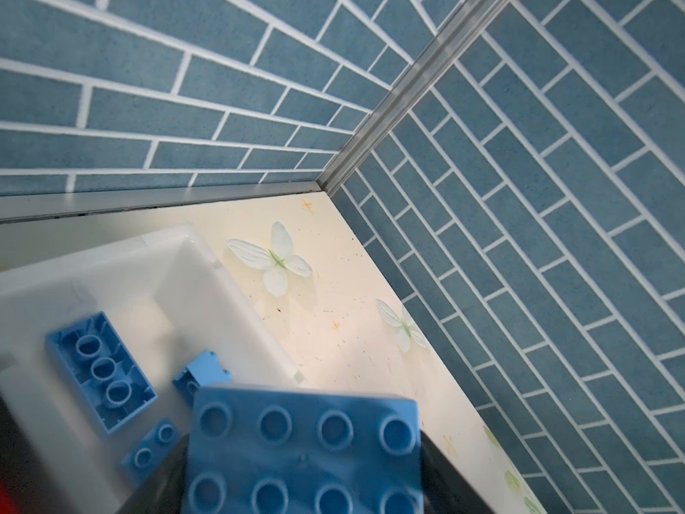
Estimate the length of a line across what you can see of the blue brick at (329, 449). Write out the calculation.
Actual span ≈ 5.8 cm
Edge pixels: (188, 449), (420, 449)
Span in the image = 420 - 188 = 232 px
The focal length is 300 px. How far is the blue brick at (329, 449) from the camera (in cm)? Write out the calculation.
Depth = focal length × actual span / span in the image = 300 × 5.8 / 232 = 7.5 cm
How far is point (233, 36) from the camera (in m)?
0.238
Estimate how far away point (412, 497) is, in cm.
7.4
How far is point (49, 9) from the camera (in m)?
0.162
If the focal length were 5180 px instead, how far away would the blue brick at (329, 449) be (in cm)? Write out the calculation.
Depth = focal length × actual span / span in the image = 5180 × 5.8 / 232 = 129.5 cm
